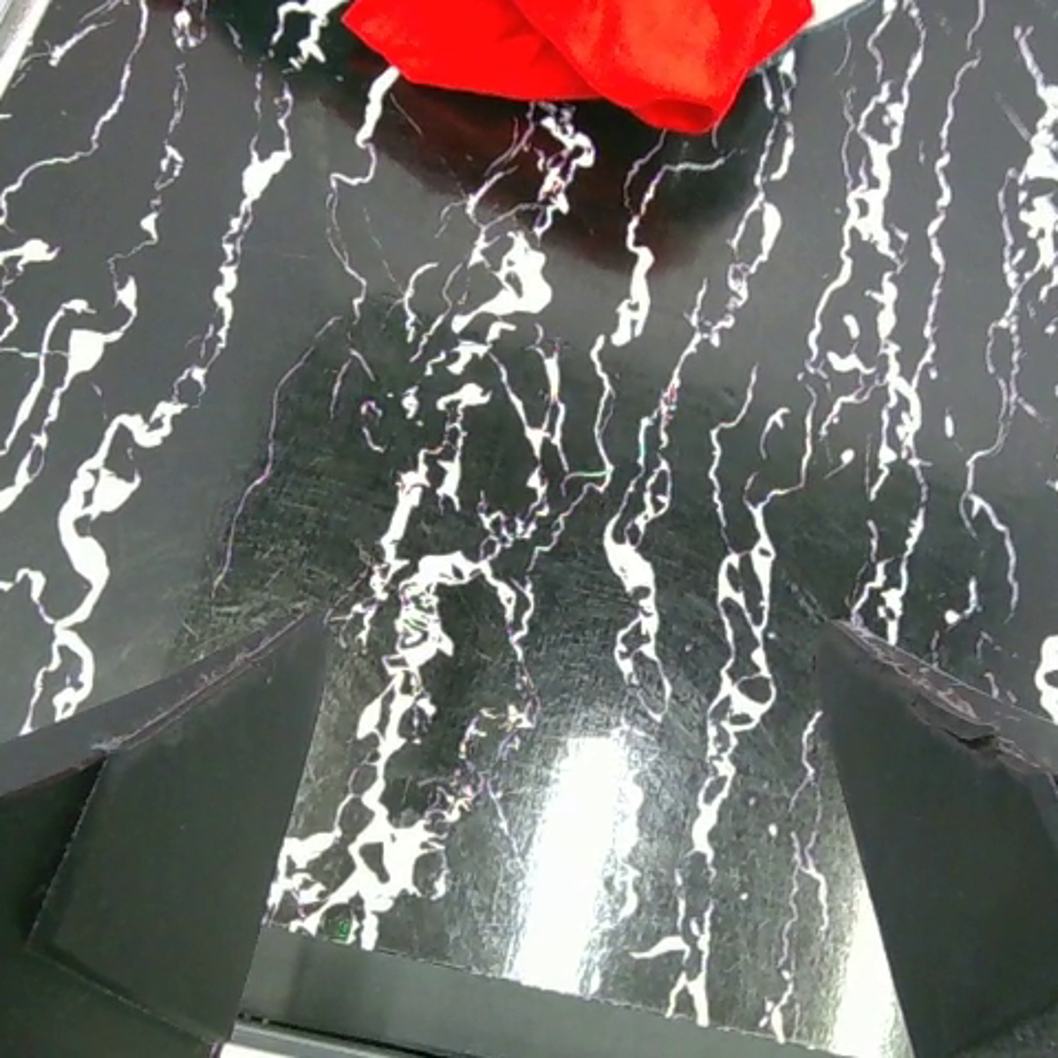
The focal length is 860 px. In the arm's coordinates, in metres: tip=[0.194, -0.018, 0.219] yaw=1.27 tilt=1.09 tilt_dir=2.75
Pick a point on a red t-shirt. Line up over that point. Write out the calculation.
Red t-shirt: pixel (589, 49)
Spot straight below the gripper: (477, 693)
Error right in the picture ≈ 0.029 m
Error up in the picture ≈ 0.255 m
Picture right, in the arm's axes = (cos(yaw), sin(yaw)) = (cos(1.27), sin(1.27)) = (0.296, 0.955)
Picture up, in the arm's axes = (-sin(yaw), cos(yaw)) = (-0.955, 0.296)
Move = error right * picture right + error up * picture up = 0.029 * (0.296, 0.955) + 0.255 * (-0.955, 0.296) = (-0.235, 0.103) m
Goal = tip + move = (0.194, -0.018) + (-0.235, 0.103) = (-0.041, 0.085) m
Distance to move = sqrt((-0.235)^2 + 0.103^2) = 0.257 m
Lined up before moving (within 0.02 m)? 0.257 >= 0.02, so no
